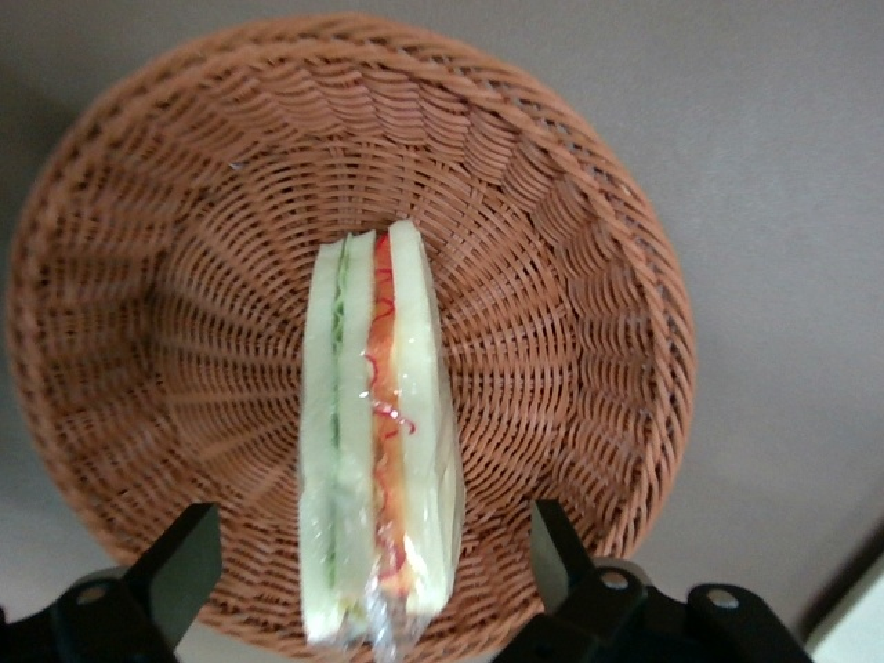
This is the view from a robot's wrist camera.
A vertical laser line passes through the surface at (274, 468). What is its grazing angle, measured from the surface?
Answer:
~85°
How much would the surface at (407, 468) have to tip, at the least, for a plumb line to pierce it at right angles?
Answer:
~40°
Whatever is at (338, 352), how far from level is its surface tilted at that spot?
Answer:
~44°
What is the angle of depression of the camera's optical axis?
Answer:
~73°
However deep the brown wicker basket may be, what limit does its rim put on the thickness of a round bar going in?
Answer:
~27.0 cm
